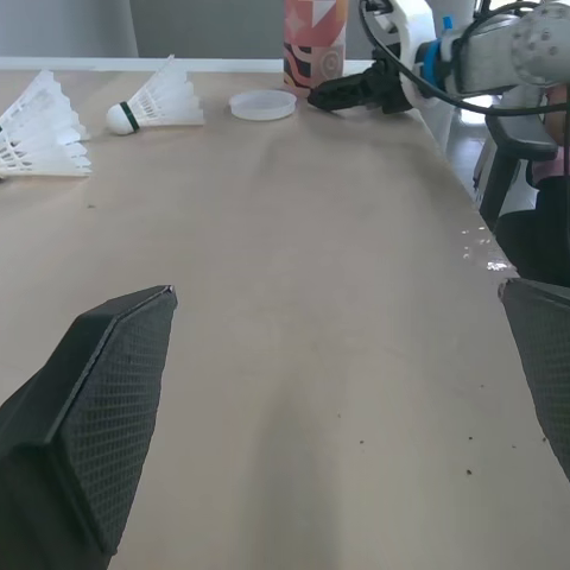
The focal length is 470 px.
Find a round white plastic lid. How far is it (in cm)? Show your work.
Position in the image: (252, 106)
Edges: (230, 105), (295, 105)
Apparent span = 295 - 230 = 65 px
True span: about 6.1 cm
Distance from the camera = focal length * true span / apparent span = 470 * 6.1 / 65 = 44.1 cm
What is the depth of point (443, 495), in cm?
14.6
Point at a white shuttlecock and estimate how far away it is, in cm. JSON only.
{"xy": [164, 101], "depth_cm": 38.5}
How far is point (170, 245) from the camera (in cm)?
27.3
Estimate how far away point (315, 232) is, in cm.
28.6
